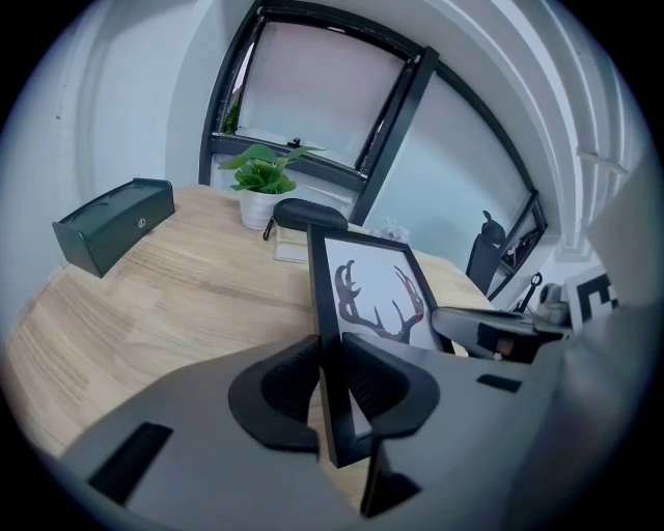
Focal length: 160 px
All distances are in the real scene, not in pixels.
<question>Determine the distance from point <449, 171> to point <442, 266>.</question>
<answer>68.4cm</answer>
<question>Determine the distance from point <360, 298> to point <211, 339>.</question>
<answer>17.4cm</answer>
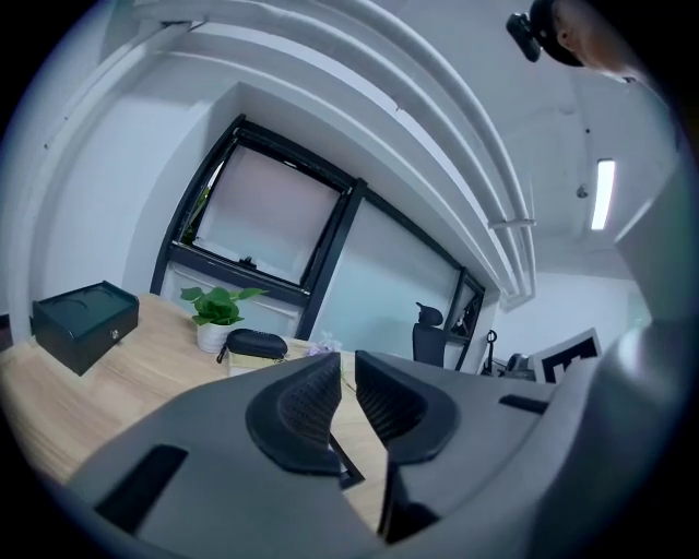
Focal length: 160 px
<question>Determine the distance from point <272, 317> to point <297, 201>.</question>
<answer>75.6cm</answer>
<question>Determine the distance from point <411, 325> to point <360, 283>.</question>
<answer>75.7cm</answer>
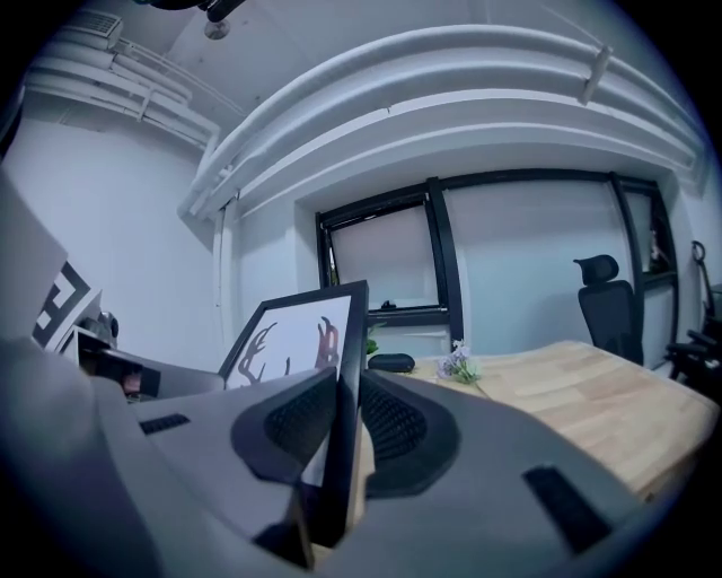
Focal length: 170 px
<question>Determine the distance from point <463, 352> to point <238, 355>.</question>
<answer>60.7cm</answer>
<question>Determine the distance from point <392, 244> to point <218, 187>.</question>
<answer>143.2cm</answer>
